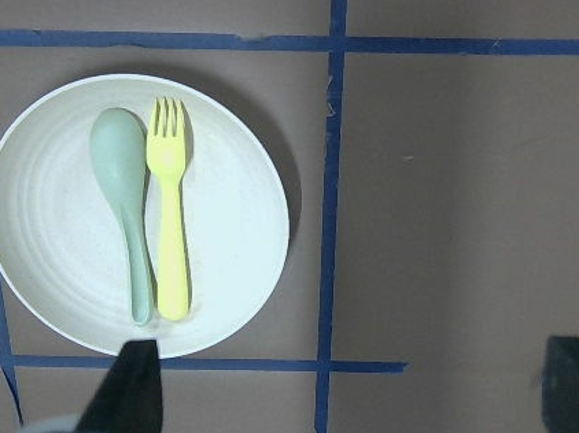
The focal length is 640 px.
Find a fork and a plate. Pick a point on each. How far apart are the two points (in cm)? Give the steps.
Fork: pixel (166, 130), depth ≈ 41.2 cm
Plate: pixel (56, 247), depth ≈ 45.1 cm
Offset in the image plane ≈ 11.6 cm
Depth offset = 45.1 - 41.2 = 3.9 cm
Total distance = sqrt(offset in the image plane^2 + depth offset^2) = sqrt(11.6^2 + 3.9^2) = 12.2 cm
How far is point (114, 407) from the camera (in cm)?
11.4
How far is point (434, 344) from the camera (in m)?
0.475
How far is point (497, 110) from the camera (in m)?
0.418
